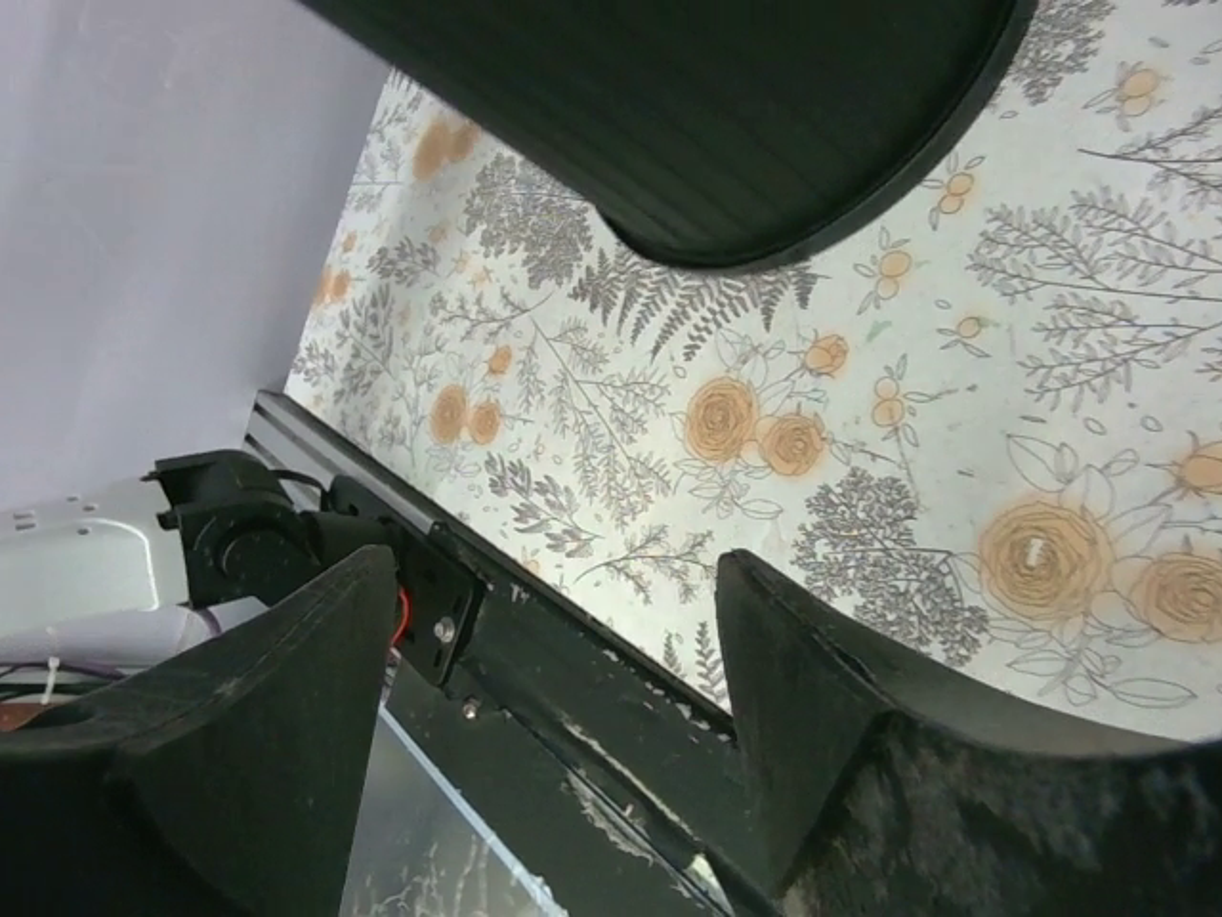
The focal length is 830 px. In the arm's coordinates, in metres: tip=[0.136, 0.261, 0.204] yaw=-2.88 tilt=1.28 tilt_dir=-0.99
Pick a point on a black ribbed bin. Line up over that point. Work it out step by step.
Black ribbed bin: pixel (743, 123)
Spot straight below the gripper: (984, 627)
Offset right in the picture ≈ -0.031 m
Offset up in the picture ≈ 0.179 m
Picture right, in the arm's axes = (cos(yaw), sin(yaw)) = (cos(-2.88), sin(-2.88)) = (-0.966, -0.259)
Picture up, in the arm's axes = (-sin(yaw), cos(yaw)) = (0.259, -0.966)
Move = offset right × picture right + offset up × picture up = -0.031 × (-0.966, -0.259) + 0.179 × (0.259, -0.966) = (0.076, -0.165) m
Goal = tip + move = (0.136, 0.261) + (0.076, -0.165) = (0.212, 0.096) m
Distance to move = √(0.076² + (-0.165)²) = 0.182 m
Lined up before moving (within 0.02 m)? 0.182 ≥ 0.02, so no
